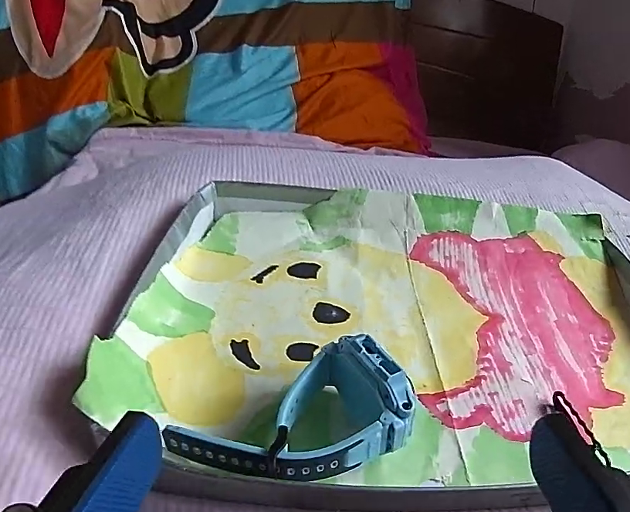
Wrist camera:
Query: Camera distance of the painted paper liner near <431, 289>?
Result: 32.0 cm from the camera.
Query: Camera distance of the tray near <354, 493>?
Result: 15.9 cm from the camera.
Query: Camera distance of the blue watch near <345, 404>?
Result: 21.6 cm from the camera.
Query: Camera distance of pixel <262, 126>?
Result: 108.7 cm from the camera.
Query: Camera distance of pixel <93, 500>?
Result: 7.3 cm from the camera.
